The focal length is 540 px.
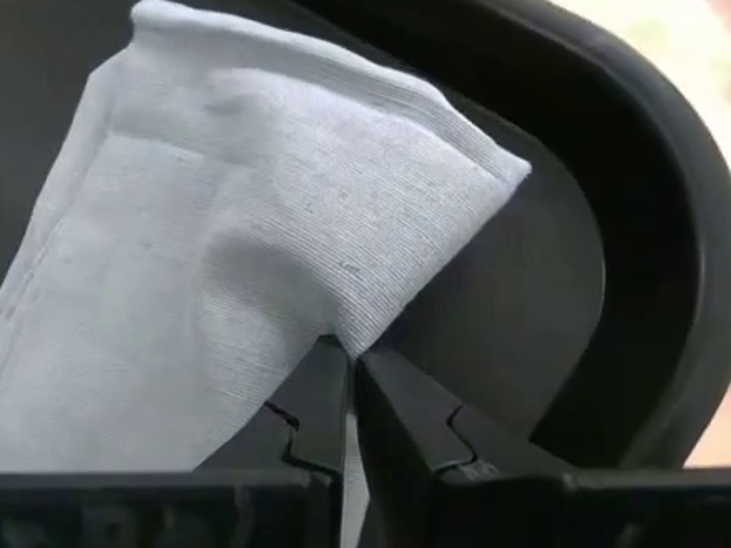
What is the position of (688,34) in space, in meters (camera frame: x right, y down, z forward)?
(0.088, -0.066, 0.156)

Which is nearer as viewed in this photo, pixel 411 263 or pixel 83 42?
pixel 411 263

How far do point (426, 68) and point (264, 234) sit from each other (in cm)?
7.3

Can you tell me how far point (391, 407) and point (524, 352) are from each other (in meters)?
0.071

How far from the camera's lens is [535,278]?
14.0 centimetres

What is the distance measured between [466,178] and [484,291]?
3.5cm

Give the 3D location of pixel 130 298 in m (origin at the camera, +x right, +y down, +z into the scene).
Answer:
(-0.059, 0.006, 0.130)

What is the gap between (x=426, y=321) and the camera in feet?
0.457

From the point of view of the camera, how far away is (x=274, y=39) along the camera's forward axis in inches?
4.96

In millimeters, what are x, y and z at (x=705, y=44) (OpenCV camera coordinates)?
(92, -63, 155)

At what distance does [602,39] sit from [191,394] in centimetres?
12.9

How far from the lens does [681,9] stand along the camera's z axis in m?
0.157

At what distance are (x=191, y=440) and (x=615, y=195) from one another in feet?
0.388

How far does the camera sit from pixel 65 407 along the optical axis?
12.7cm

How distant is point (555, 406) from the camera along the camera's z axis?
13.2 cm

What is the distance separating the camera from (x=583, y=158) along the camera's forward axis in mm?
142

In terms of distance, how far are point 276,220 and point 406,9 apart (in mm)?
73

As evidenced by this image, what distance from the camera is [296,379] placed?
8.3 centimetres

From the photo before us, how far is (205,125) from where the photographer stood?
13.1 centimetres
